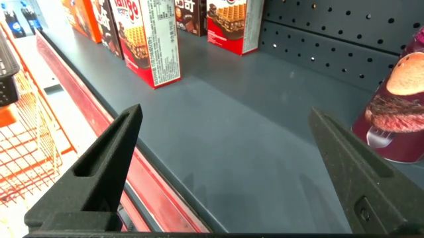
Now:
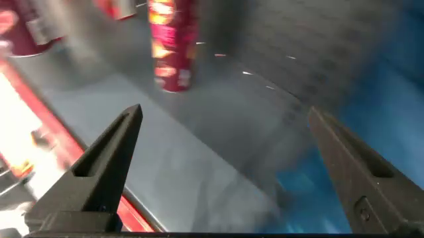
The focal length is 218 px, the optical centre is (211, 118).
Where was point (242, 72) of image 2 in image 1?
out of view
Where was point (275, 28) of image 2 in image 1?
out of view
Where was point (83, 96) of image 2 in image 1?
[255, 151]
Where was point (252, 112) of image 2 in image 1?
out of view
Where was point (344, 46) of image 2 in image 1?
out of view
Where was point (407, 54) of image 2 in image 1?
out of view
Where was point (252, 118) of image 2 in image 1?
out of view
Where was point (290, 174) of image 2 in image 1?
out of view
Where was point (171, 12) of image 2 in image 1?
out of view
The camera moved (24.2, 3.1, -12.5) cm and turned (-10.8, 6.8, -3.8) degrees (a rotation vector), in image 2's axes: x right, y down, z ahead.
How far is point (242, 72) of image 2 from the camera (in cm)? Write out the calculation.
Match in image 1: out of view, so can't triangulate
Depth ≈ 43.4 cm
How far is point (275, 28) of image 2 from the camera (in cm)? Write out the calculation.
Match in image 1: out of view, so can't triangulate
Depth ≈ 33.6 cm
